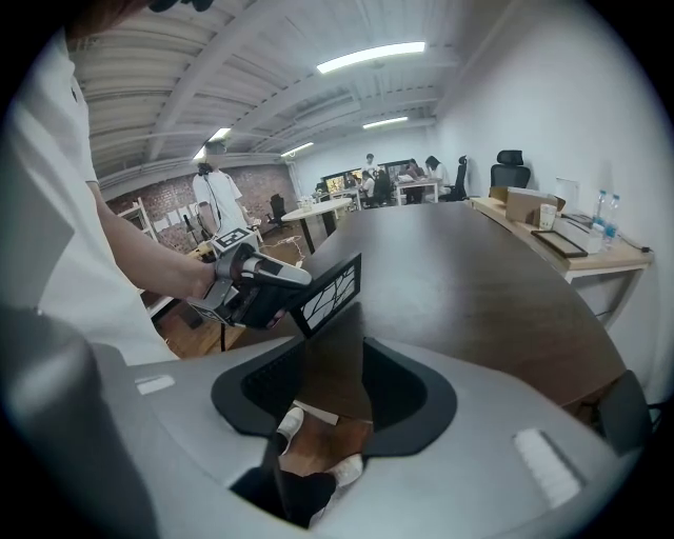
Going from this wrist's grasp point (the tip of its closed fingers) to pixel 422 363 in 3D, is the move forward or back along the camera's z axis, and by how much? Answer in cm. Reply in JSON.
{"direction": "back", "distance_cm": 4.6}

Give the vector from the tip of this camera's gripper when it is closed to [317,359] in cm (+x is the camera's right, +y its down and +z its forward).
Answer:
(-2.4, 9.1, 11.9)

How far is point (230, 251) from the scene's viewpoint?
0.703 ft

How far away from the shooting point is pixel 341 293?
0.271 metres

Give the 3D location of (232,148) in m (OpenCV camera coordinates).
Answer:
(-2.647, -2.963, 3.027)

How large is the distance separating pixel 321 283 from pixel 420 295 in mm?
204

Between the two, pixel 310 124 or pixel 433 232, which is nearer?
pixel 433 232

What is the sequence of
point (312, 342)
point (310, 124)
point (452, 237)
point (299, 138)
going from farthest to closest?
point (299, 138), point (310, 124), point (452, 237), point (312, 342)

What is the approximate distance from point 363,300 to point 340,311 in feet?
0.172

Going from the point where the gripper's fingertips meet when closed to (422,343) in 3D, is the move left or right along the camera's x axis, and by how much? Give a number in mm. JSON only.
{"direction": "right", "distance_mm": 136}

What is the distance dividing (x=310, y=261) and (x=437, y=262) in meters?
0.381

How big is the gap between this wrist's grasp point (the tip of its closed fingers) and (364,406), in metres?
0.137

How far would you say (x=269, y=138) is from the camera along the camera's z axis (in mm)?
3208

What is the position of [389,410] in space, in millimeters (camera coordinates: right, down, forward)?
(27, 77, 66)

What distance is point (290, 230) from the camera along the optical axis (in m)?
4.076

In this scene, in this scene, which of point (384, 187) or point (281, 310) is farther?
point (384, 187)

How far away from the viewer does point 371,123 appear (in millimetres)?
3257

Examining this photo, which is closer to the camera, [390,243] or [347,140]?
[390,243]

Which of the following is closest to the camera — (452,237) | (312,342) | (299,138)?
(312,342)

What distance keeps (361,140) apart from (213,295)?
520.6cm

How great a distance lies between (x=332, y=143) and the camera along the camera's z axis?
4030 millimetres

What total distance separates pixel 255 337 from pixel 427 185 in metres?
3.387

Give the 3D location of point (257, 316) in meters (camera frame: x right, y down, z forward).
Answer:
(-0.120, 0.074, 0.218)

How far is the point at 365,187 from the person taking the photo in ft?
11.766

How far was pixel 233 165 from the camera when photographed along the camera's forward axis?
329.6 centimetres

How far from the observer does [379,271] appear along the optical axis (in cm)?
39.6

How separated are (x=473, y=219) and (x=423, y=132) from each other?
4.691 meters
